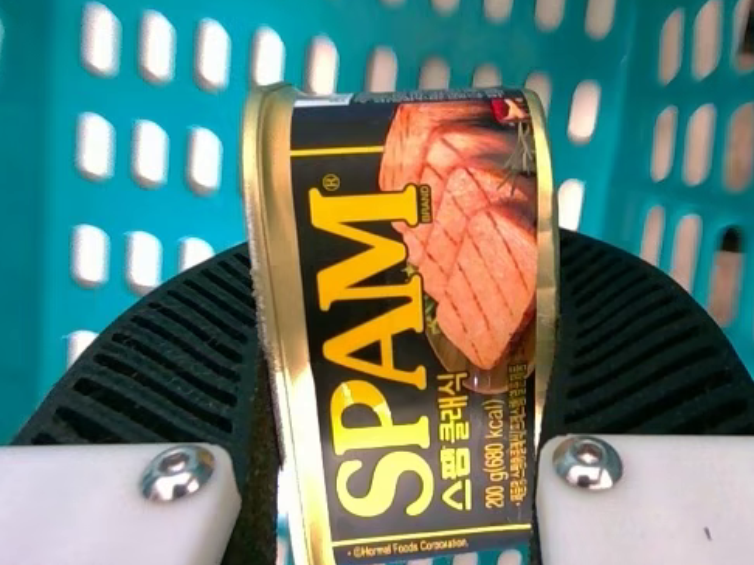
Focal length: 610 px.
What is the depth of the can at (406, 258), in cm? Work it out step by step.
Physical size: about 8.1 cm
Endpoints: (388, 95), (440, 554)
Size in pixels = sqrt((440 - 388)^2 + (554 - 95)^2) = 462 px
Depth = focal length * physical size / size in pixels = 610 * 8.1 / 462 = 10.7 cm
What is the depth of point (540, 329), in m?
0.101
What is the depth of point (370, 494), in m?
0.103
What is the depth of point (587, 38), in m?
0.213
